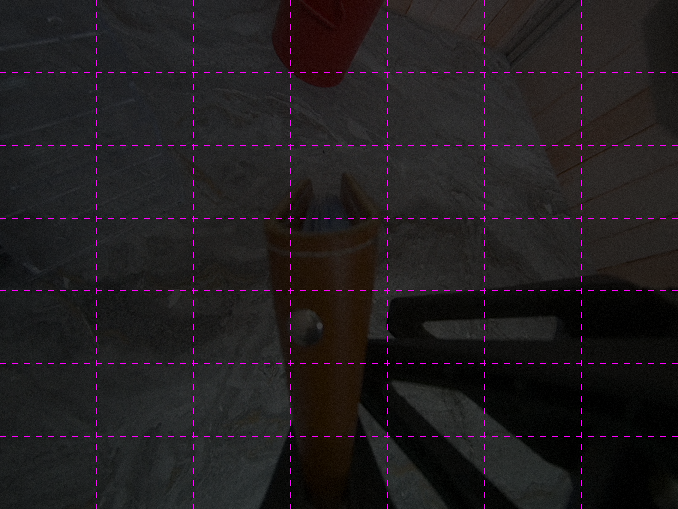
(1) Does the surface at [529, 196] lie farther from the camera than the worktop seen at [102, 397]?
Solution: yes
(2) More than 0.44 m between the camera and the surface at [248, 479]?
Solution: no
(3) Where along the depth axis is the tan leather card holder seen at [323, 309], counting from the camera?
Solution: Looks like 0.049 m.
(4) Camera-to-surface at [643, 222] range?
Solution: Estimated at 0.504 m.
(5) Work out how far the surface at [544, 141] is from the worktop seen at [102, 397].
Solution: Looks like 0.774 m.
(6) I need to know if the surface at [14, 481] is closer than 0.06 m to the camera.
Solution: no
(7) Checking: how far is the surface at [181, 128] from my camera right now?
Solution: Looks like 0.237 m.
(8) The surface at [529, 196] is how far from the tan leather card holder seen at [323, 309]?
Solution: About 0.528 m.
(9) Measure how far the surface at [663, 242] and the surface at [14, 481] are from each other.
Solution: Best guess: 0.785 m.
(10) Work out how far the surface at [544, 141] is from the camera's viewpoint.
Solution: The camera is 0.610 m from the surface at [544, 141].
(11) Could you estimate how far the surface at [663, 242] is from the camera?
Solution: Looks like 0.488 m.
